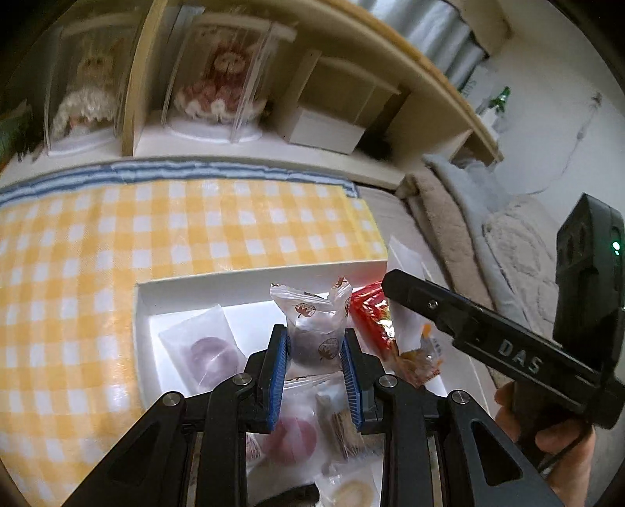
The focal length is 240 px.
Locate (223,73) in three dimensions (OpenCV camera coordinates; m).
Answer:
(-0.113, -0.258, 0.235)

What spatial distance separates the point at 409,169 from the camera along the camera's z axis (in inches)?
23.84

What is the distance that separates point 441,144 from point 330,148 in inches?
13.21

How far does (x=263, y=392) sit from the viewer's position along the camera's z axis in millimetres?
70

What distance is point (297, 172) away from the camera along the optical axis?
0.34m

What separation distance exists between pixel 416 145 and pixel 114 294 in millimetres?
718

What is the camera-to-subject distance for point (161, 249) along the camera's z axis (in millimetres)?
181

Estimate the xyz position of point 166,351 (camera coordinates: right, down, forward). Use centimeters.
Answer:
(-10.8, 6.0, 15.9)

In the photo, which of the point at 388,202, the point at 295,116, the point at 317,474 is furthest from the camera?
the point at 388,202

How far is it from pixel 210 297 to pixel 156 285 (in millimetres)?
47

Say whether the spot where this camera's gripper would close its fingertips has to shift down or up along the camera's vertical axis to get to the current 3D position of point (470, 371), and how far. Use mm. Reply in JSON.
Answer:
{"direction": "down", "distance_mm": 85}

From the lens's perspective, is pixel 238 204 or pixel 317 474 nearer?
pixel 317 474

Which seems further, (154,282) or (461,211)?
(461,211)

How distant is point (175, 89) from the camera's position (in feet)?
0.75

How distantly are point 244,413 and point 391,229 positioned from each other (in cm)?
39.3

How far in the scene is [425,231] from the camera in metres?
0.47

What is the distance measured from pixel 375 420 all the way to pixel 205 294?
0.541 ft

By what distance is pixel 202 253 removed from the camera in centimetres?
19.9

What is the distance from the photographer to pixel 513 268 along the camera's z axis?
1.127 ft

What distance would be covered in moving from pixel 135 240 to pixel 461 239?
19.31 inches

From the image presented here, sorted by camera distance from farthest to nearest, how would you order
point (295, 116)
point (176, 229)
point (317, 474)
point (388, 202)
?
point (388, 202) > point (295, 116) > point (176, 229) > point (317, 474)

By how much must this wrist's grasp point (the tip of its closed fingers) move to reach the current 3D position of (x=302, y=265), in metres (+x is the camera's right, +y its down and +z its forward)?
(-0.007, -0.040, 0.095)

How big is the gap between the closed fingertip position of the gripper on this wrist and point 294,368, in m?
0.03

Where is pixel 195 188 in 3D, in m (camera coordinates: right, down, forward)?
(-0.123, -0.088, 0.237)

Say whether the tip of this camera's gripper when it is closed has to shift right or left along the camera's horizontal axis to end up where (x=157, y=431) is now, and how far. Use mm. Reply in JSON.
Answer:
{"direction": "left", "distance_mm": 42}

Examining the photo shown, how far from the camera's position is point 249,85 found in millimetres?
236

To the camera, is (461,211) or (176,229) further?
(461,211)
